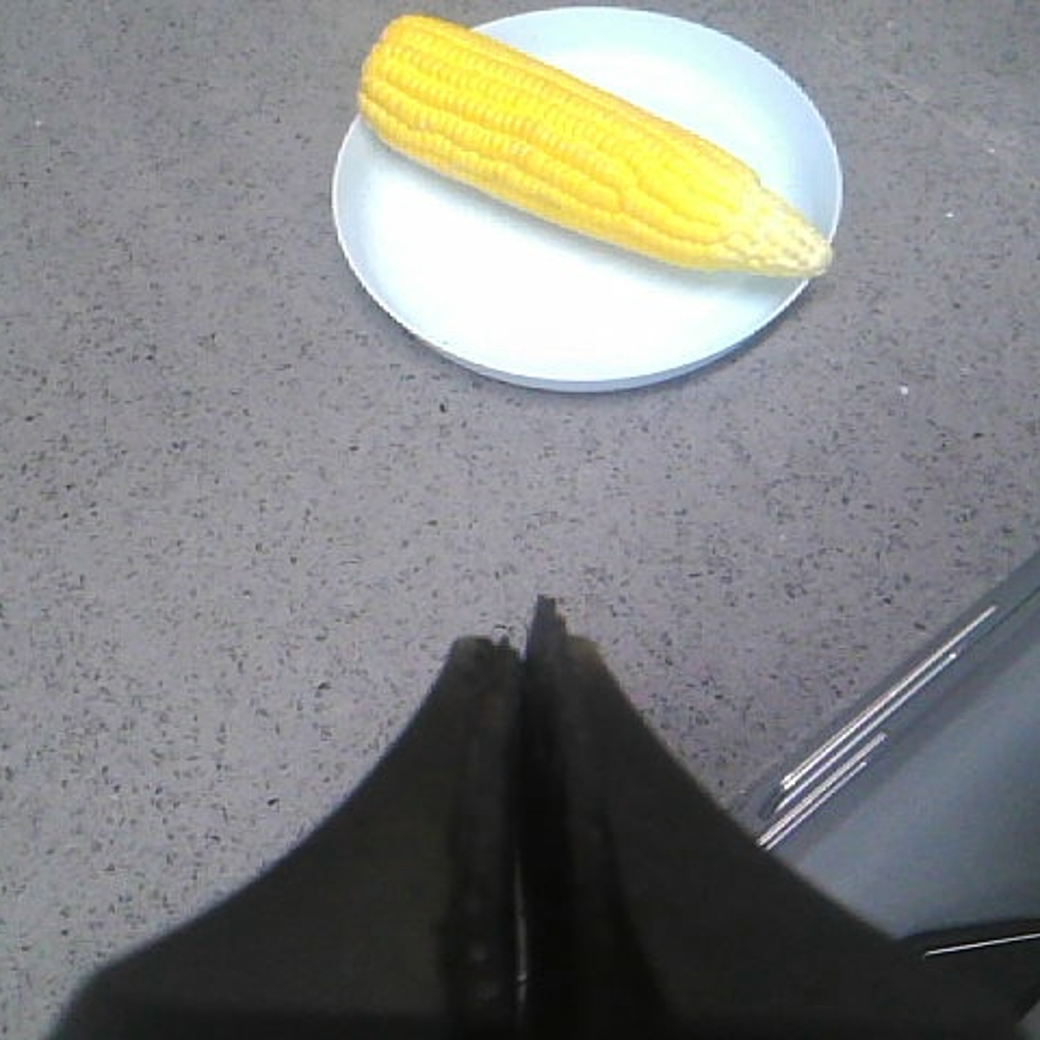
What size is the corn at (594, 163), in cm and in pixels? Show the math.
Real span ≈ 17.8 cm
Edge pixels: (366, 60), (824, 268)
Apparent span = √((824 - 366)² + (268 - 60)²) = 503 px
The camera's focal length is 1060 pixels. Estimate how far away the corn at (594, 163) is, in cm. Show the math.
Depth = focal length · real span / apparent span = 1060 · 17.8 / 503 = 37.5 cm
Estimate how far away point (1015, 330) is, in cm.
36.8
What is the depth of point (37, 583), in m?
0.34
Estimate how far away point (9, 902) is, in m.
0.29
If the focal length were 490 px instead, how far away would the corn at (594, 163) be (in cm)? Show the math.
Depth = focal length · real span / apparent span = 490 · 17.8 / 503 = 17.3 cm
